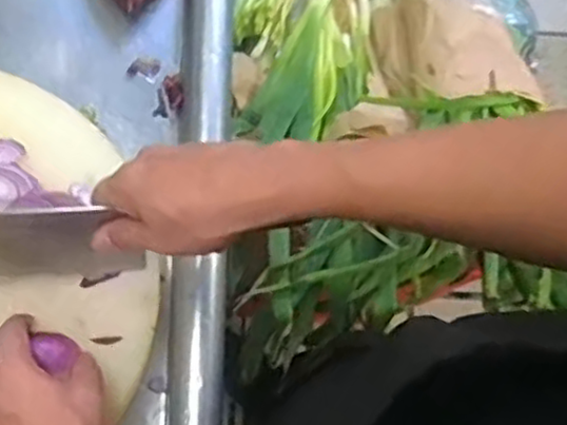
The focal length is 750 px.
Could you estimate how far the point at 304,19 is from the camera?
963 mm

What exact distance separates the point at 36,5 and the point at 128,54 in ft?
0.34

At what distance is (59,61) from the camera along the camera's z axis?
698mm

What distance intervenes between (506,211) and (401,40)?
582 mm

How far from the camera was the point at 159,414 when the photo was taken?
0.61m

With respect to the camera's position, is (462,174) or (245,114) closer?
(462,174)

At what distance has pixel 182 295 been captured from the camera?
62.5 centimetres

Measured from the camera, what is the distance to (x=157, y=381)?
62.2 centimetres

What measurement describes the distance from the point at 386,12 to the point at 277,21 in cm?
14.4

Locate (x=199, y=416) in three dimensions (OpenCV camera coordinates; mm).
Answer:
(-67, 161, 582)

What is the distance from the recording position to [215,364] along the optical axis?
60.3 cm

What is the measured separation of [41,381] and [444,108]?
51.3cm

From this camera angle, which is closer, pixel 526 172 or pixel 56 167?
pixel 526 172

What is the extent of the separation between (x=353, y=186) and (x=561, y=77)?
1.41 metres

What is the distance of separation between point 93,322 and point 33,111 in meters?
0.18

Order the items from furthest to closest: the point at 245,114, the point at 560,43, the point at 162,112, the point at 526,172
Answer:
the point at 560,43 > the point at 245,114 > the point at 162,112 > the point at 526,172

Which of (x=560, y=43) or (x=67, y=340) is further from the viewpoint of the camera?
(x=560, y=43)

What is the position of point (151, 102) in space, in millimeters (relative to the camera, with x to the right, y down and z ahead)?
(-125, -103, 694)

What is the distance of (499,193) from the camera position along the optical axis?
405mm

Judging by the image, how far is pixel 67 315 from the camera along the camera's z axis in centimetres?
54.9

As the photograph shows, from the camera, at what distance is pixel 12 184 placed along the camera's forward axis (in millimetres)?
546

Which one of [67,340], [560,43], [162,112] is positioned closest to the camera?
[67,340]

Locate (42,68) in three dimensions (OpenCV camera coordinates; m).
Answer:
(-0.231, -0.139, 0.694)
